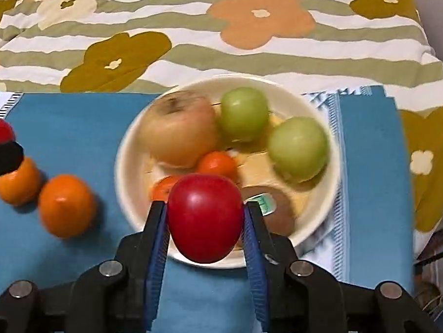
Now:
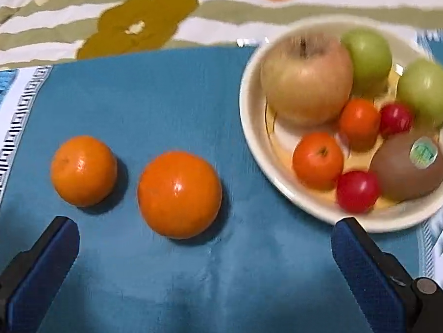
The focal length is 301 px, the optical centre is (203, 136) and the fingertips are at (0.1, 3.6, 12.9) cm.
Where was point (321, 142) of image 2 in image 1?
[171, 184]
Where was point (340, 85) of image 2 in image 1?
[193, 138]
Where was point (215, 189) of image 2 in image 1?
[88, 207]
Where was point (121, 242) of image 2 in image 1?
[31, 237]
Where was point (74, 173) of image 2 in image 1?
[7, 180]
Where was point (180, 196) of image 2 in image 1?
[59, 206]
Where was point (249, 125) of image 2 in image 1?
[123, 165]
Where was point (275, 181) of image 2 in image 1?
[126, 210]
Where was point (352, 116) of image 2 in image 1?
[206, 165]
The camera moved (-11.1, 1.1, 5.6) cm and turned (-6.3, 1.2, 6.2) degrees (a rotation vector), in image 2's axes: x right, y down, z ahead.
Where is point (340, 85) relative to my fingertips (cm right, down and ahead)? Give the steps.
In image 1: (193, 138)
Lens distortion: too large to triangulate
Estimated depth: about 19.1 cm
Right of the camera: about 9.5 cm
Down from the camera: about -3.5 cm
From the fingertips = (right, down, depth) - fingertips = (9.5, -3.5, 19.1) - (0.1, 3.6, 12.9) = (9.4, -7.1, 6.2) cm
Between the fingers? no
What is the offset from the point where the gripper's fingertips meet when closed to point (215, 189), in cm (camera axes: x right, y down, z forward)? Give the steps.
In image 1: (88, 207)
Lens distortion: too large to triangulate
Estimated depth: about 19.4 cm
Right of the camera = (x - centre x) * depth / focal length = (215 - 203) * 19.4 / 301 = 0.8 cm
Down from the camera = (y - centre y) * depth / focal length = (189 - 136) * 19.4 / 301 = 3.4 cm
From the fingertips = (right, down, depth) - fingertips = (0.8, 3.4, 19.4) - (0.1, 3.6, 12.9) = (0.7, -0.2, 6.5) cm
Between the fingers? no
